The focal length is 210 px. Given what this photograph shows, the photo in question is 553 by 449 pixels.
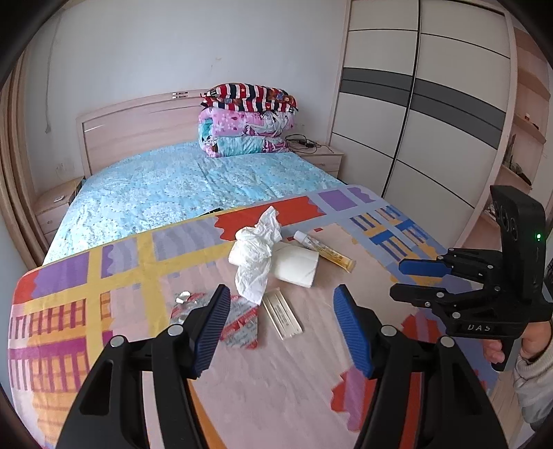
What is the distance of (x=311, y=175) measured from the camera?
4.061ft

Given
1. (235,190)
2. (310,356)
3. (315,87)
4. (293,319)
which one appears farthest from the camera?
(315,87)

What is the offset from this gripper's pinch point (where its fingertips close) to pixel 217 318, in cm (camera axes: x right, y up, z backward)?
(-3.2, -0.6, 3.6)

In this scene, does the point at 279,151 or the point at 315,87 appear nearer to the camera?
the point at 279,151

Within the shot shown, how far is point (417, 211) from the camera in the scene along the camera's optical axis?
1.537 metres

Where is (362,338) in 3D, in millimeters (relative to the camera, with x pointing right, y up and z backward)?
(29, -38, -67)

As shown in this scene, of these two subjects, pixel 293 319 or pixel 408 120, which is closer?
pixel 293 319

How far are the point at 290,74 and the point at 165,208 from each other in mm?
1637

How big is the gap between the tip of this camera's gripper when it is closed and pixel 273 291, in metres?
0.108

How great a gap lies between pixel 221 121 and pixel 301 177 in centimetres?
62.7

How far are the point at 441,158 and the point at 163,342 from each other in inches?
72.08

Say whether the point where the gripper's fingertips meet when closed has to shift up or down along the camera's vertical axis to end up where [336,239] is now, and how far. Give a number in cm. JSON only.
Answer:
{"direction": "up", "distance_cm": 2.9}

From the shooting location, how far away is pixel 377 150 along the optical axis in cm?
170.8

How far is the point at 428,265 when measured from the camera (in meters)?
0.182

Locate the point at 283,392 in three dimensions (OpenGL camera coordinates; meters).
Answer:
(0.001, -0.139, -0.151)

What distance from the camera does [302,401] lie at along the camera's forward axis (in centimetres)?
14.5

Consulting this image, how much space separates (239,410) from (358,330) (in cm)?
14.2

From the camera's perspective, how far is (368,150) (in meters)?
1.791

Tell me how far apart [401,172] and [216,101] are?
1.546 meters

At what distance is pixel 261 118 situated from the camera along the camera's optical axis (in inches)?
49.52

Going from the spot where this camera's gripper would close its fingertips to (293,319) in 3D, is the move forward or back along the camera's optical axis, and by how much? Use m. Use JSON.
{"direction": "forward", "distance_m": 0.079}

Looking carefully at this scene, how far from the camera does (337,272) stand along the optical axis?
0.270 m

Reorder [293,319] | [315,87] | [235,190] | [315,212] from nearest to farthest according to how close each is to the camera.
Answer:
[293,319] → [315,212] → [235,190] → [315,87]

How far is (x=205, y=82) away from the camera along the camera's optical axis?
1.251 meters

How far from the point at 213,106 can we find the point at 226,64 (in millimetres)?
560

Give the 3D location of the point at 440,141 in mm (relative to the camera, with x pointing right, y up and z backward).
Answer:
(1211, 730, -1178)
